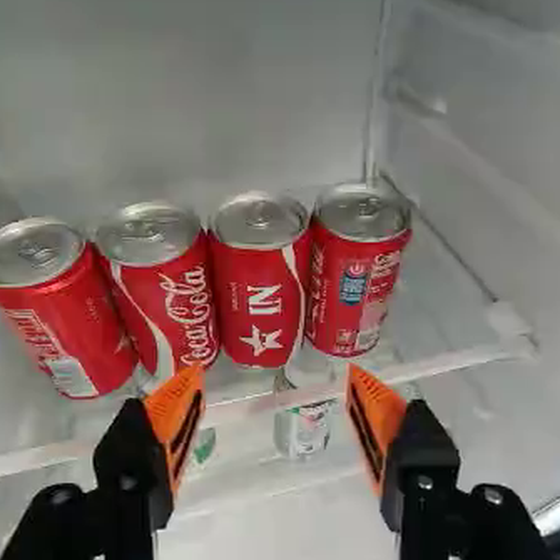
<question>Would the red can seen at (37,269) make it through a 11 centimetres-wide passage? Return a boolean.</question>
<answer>True</answer>
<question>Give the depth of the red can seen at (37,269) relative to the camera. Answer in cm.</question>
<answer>19.0 centimetres.</answer>
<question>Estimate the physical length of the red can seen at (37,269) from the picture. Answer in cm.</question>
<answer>10.9 centimetres.</answer>
